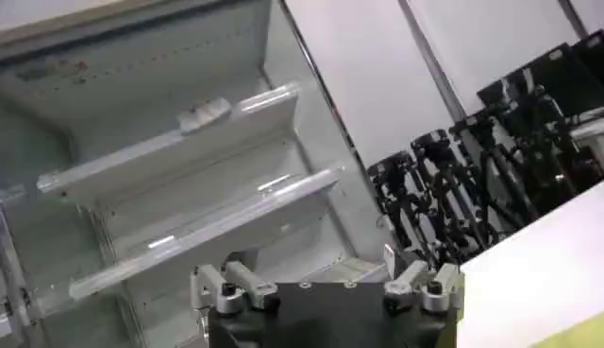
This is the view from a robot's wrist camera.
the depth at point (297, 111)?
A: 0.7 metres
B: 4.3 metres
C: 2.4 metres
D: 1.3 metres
D
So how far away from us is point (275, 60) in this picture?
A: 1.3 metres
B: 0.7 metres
A
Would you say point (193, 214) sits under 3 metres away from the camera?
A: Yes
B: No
A
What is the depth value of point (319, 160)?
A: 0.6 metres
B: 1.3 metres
B
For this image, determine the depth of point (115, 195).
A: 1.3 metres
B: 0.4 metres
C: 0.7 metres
A
